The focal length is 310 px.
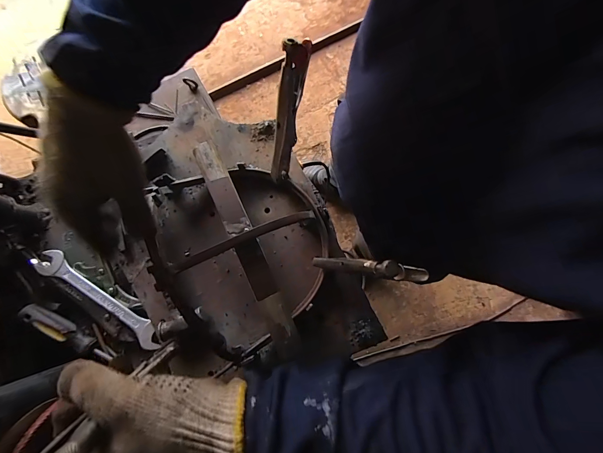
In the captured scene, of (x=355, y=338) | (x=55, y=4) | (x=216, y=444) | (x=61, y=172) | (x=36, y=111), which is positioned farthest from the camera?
(x=55, y=4)

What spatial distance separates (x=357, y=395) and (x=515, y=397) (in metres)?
0.106

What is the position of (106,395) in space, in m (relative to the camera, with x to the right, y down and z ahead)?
(-0.130, 0.113, 0.210)

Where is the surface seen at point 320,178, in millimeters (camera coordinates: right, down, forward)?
(72, -176, 1158)

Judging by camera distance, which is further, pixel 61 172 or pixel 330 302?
pixel 330 302

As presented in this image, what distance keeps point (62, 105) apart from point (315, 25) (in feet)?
4.808

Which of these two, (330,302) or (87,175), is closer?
(87,175)

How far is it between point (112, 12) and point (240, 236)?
20.6cm

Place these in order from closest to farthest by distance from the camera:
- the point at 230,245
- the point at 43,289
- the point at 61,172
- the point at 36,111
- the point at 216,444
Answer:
the point at 216,444
the point at 61,172
the point at 230,245
the point at 43,289
the point at 36,111

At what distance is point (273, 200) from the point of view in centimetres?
44.1

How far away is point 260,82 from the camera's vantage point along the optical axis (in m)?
1.357

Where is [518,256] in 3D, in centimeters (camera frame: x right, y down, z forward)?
(14.5, 2.0, 21.1)

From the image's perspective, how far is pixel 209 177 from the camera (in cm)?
40.8

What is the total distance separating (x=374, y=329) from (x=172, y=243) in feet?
0.968

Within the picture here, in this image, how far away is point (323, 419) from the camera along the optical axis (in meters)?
0.222

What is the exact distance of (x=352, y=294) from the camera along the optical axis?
1.388 ft

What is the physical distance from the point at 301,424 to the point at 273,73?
1.395 m

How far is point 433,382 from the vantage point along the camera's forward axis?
0.778 feet

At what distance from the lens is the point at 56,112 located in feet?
0.787

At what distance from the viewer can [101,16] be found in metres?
0.215

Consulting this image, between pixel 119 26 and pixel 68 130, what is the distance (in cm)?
9.1

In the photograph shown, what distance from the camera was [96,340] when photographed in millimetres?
438
